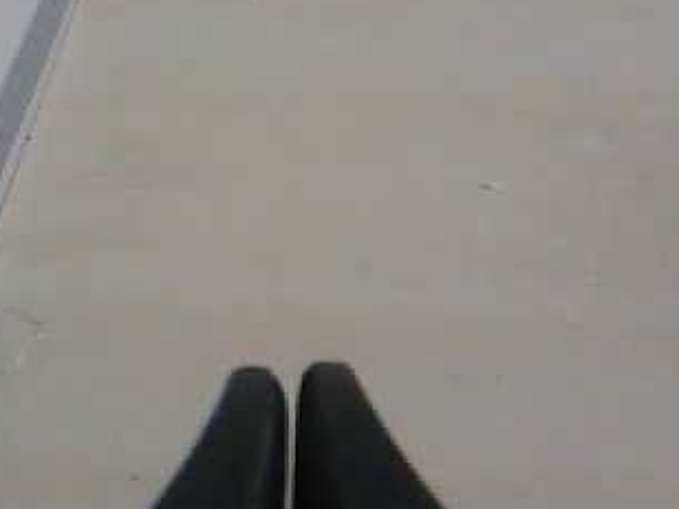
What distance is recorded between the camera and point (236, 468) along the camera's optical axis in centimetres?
9.4

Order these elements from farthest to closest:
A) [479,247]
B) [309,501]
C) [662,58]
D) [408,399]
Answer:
1. [662,58]
2. [479,247]
3. [408,399]
4. [309,501]

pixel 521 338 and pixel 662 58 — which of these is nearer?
pixel 521 338

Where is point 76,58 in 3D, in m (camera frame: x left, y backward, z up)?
(0.119, -0.482, 0.089)

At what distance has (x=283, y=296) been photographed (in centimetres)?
36.8

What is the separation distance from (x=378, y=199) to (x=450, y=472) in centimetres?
12.4

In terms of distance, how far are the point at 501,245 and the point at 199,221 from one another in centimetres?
10.9

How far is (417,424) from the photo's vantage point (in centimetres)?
32.7

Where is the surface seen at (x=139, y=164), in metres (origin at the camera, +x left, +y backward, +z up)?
(0.078, -0.423, 0.035)

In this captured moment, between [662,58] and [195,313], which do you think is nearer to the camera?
[195,313]

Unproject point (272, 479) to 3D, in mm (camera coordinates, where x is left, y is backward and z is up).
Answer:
(6, -93, -19)

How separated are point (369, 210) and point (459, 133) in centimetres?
6.1

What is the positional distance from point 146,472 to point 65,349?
0.058 metres

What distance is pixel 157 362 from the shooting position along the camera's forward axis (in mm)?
345

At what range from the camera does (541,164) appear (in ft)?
1.384

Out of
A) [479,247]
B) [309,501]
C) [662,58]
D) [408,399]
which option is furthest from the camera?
[662,58]

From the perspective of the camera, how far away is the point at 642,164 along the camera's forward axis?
42.3 cm

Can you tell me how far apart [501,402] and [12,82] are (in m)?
0.250

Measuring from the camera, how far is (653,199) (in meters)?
0.407

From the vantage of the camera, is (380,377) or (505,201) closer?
(380,377)

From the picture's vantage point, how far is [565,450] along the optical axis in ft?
1.052

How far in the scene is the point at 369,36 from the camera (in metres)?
0.496

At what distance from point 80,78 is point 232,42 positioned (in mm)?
71
